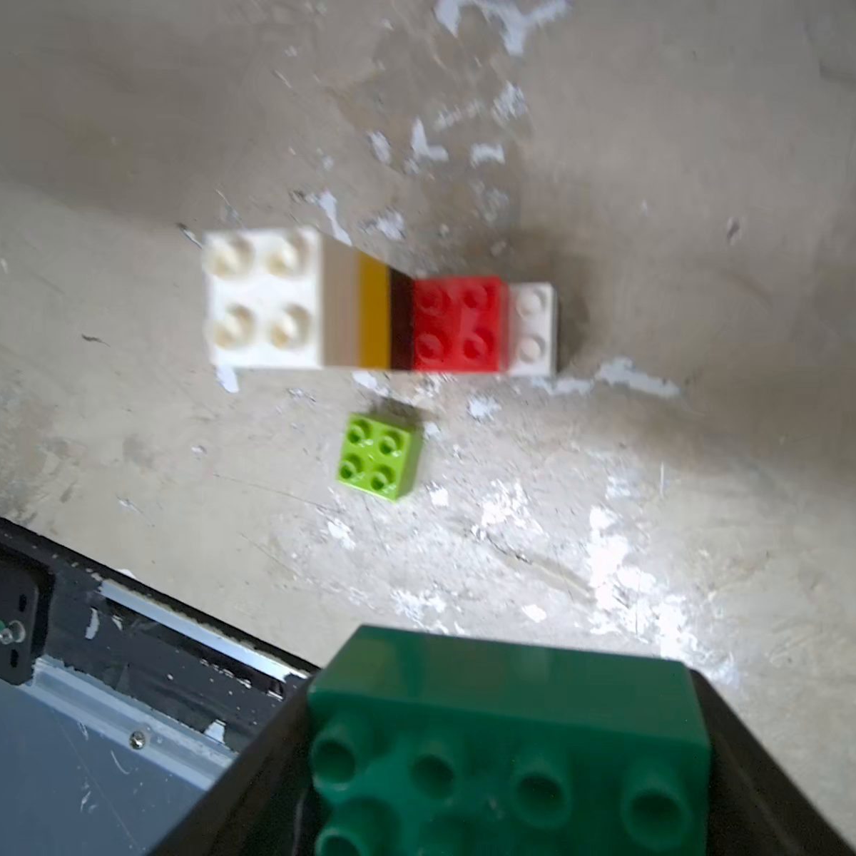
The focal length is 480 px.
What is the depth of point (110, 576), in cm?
28.9
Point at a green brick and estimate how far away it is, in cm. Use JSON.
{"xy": [486, 747], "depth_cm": 7.3}
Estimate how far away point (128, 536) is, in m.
0.28
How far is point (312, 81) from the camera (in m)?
0.23
